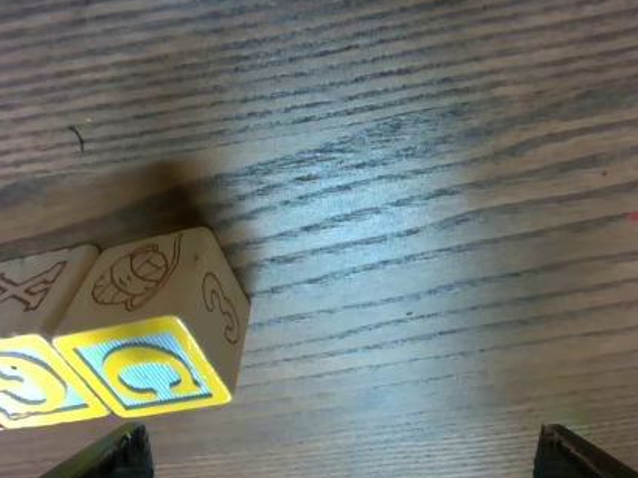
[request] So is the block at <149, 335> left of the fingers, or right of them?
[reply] left
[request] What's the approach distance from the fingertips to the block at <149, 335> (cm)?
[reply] 1.4
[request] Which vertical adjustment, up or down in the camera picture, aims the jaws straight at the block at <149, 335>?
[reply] up
